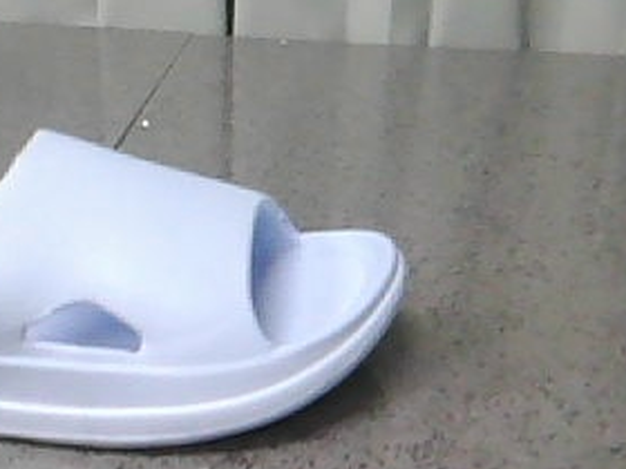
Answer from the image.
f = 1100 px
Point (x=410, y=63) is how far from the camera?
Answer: 68.8 cm
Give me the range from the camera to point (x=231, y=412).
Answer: 28.6 cm
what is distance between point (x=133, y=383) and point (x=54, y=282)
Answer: 3.4 cm
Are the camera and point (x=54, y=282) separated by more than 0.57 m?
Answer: no
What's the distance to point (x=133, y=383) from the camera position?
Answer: 28.4 cm
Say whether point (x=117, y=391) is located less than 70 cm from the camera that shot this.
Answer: yes
